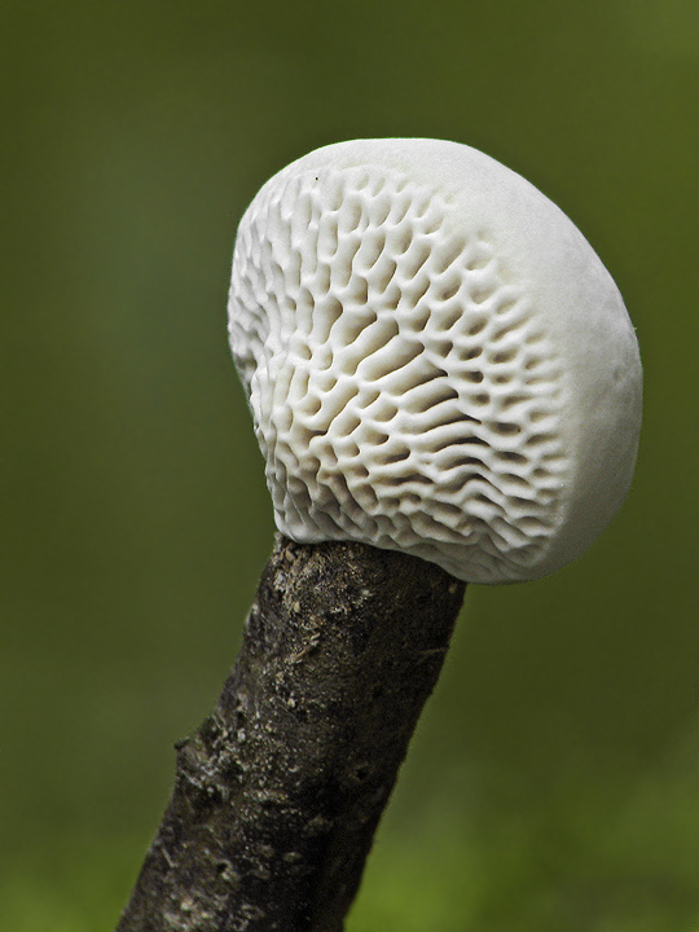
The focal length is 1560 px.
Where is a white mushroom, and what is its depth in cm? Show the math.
Position in the image: (431, 360)
Endpoints: (295, 162), (571, 558)
Size in the image = sqrt((571 - 295)^2 + (558 - 162)^2) = 483 px
Real size: about 2.4 cm
Depth = focal length * real size / size in the image = 1560 * 2.4 / 483 = 7.8 cm
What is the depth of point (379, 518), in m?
0.080
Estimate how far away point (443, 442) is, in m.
0.077
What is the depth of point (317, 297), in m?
0.080
